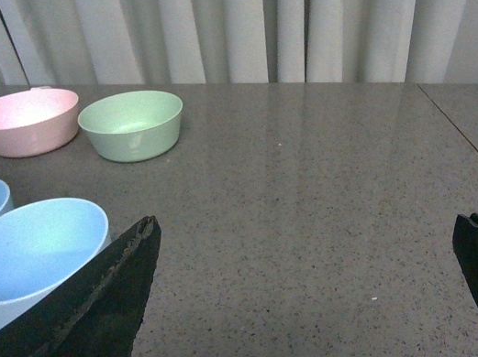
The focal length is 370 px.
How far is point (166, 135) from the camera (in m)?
0.412
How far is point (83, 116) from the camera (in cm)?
42.2
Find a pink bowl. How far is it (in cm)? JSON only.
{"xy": [41, 109], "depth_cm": 48.3}
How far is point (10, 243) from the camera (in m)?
0.223
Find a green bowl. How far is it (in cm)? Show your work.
Position in the image: (145, 133)
Edges: (81, 126), (179, 126)
Size in pixels = 179 - 81 = 98 px
Actual size ≈ 10.8 cm
Depth = focal length × actual size / size in pixels = 370 × 10.8 / 98 = 40.8 cm
